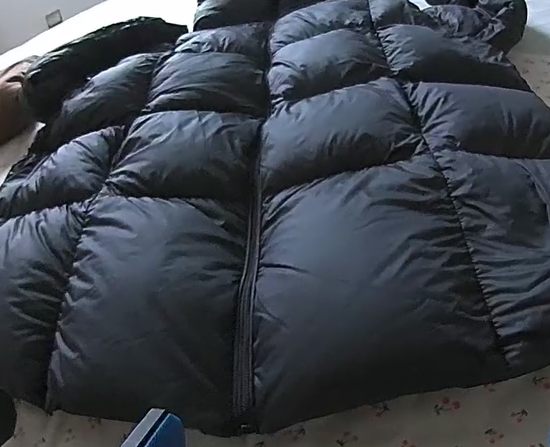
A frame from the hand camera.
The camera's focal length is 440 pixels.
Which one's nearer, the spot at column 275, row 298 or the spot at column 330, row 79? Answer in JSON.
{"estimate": "spot at column 275, row 298"}
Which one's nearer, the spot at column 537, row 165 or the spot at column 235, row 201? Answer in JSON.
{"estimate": "spot at column 537, row 165"}
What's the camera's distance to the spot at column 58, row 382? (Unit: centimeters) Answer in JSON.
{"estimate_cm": 27.5}
